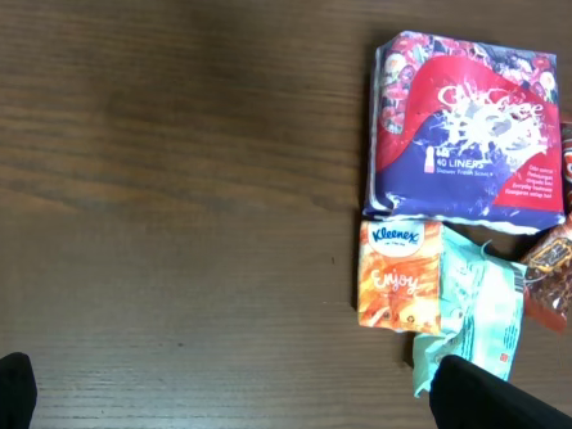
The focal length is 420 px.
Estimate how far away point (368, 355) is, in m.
0.306
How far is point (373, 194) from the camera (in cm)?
27.9
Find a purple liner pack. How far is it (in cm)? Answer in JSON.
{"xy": [465, 132], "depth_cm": 26.4}
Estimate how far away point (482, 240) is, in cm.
32.7
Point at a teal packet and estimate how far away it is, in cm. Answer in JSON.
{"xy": [482, 280], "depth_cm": 28.6}
